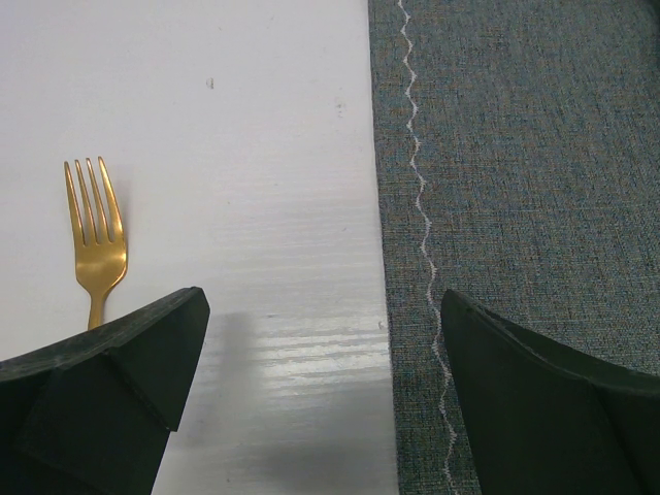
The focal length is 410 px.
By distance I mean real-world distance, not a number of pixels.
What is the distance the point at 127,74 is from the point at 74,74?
0.108 feet

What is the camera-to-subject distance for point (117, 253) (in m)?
0.196

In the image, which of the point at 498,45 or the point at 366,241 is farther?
the point at 498,45

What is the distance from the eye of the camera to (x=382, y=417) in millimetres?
171

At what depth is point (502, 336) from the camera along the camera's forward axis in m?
0.097

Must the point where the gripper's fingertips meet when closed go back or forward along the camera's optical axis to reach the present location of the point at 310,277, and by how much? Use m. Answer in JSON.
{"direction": "forward", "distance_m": 0.043}

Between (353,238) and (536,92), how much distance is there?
0.133m

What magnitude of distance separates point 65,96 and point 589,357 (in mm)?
284

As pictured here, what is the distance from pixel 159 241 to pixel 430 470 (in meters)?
0.163

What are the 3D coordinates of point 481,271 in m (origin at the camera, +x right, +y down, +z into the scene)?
(0.069, 0.009, 0.189)

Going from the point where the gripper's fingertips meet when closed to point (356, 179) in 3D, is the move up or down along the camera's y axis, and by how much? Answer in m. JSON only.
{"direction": "up", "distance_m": 0.053}

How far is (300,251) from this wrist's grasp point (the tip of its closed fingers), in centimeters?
5.2

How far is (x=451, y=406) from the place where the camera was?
0.171 m

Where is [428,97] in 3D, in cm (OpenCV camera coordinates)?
(5.2, -8.5, 22.3)

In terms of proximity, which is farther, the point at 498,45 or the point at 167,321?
the point at 498,45

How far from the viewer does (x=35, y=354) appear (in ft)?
0.273

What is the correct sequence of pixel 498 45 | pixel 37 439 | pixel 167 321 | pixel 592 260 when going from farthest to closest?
1. pixel 498 45
2. pixel 592 260
3. pixel 167 321
4. pixel 37 439

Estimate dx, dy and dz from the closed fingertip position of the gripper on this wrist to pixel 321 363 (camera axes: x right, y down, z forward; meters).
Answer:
(-0.001, 0.034, 0.030)

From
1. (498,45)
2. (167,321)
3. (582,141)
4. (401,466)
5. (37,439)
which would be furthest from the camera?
(498,45)

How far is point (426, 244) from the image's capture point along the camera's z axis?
19.5 cm

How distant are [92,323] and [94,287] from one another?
17 mm

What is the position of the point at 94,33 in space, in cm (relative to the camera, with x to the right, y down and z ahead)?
(-15.1, -13.7, 25.1)

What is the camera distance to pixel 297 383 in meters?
0.177

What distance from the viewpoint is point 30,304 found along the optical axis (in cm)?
19.3

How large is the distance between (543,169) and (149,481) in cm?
21.2

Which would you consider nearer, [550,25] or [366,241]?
[366,241]

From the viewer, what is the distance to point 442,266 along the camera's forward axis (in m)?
0.191
